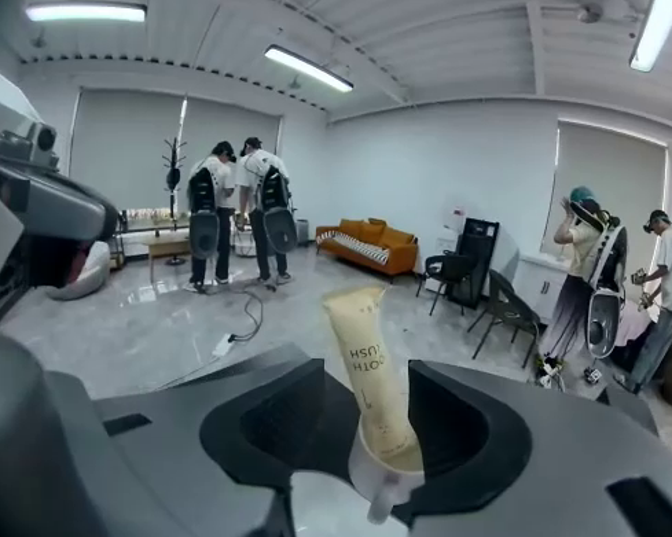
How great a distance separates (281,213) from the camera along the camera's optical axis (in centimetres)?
200.8

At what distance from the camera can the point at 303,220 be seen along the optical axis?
4.14 metres

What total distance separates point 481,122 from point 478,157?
18.86 inches

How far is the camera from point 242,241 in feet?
10.90

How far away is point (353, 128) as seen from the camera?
3375mm

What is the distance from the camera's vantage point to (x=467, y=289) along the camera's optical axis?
2.14 meters

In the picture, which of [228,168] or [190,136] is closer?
[228,168]

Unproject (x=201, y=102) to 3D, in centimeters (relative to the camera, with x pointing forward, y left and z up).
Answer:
(250.3, 222.5, 254.7)

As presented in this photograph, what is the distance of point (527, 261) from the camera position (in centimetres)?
154.6

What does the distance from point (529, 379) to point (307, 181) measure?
439.1 centimetres

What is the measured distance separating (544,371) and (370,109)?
4.09 meters

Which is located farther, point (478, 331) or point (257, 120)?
point (257, 120)

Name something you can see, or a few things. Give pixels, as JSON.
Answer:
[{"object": "cream toothbrush package", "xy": [360, 344]}, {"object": "clear cup", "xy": [382, 467]}]

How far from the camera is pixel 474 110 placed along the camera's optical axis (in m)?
1.91

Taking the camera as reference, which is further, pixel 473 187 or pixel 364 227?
pixel 364 227

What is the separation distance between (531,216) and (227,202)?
3385 mm

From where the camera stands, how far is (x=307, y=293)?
2.29 m

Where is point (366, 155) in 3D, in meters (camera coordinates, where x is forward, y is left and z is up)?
(3.283, -0.480, 1.950)
